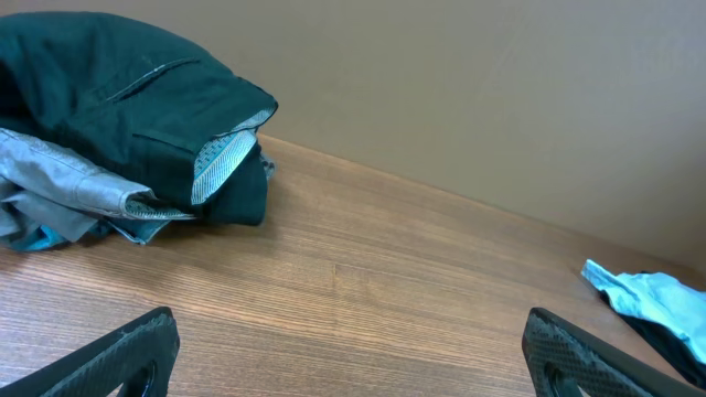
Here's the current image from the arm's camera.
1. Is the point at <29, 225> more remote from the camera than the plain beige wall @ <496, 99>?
no
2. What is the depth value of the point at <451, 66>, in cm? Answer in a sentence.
The distance from the camera to the point at <451, 66> is 55.3 centimetres.
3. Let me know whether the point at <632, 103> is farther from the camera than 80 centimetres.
no
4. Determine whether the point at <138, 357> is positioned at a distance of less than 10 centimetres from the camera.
yes
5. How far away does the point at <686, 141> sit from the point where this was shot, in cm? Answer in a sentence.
The point at <686, 141> appears at a camera distance of 64.8 centimetres.
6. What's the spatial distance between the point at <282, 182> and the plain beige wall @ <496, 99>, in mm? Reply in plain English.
Straight-line distance, the point at <282, 182> to the plain beige wall @ <496, 99>: 373 millimetres.
